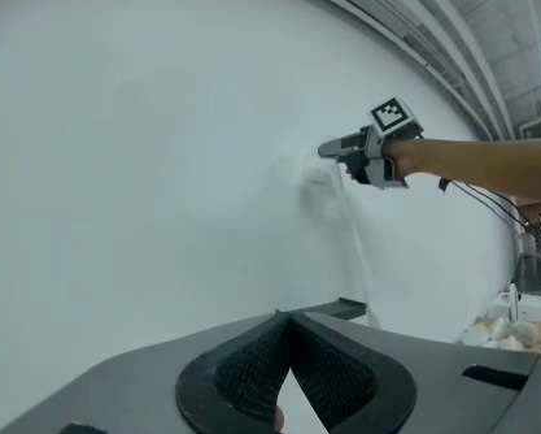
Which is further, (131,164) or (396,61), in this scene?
(396,61)

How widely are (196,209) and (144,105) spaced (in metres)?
0.25

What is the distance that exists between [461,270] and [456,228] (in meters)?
0.22

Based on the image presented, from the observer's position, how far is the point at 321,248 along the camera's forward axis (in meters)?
0.43

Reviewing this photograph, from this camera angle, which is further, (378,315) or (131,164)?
(378,315)

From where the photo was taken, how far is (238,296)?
0.34 m

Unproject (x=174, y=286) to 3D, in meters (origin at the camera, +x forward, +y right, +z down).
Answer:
(0.305, -0.163, 0.117)

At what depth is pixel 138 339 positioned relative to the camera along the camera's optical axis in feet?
0.86

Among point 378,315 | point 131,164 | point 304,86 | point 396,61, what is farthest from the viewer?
point 396,61

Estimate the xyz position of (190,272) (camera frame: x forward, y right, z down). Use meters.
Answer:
(0.320, -0.139, 0.095)

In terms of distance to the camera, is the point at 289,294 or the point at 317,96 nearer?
the point at 289,294

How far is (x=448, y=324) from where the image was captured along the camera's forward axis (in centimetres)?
60.1

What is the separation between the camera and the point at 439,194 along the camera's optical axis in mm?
722

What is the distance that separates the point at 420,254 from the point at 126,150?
88.2 cm

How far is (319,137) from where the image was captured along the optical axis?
49.7cm

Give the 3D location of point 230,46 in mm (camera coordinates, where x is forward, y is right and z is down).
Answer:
(449, -120, -484)

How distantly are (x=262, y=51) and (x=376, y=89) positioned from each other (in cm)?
54.1

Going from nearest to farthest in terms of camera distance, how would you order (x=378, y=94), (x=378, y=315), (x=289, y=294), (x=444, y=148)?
(x=444, y=148), (x=289, y=294), (x=378, y=315), (x=378, y=94)

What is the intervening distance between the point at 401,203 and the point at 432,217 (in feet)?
0.78

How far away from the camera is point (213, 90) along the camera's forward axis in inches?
15.84

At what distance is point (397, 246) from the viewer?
0.54 meters

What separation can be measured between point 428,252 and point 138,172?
906mm

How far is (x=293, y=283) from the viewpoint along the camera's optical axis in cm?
38.7
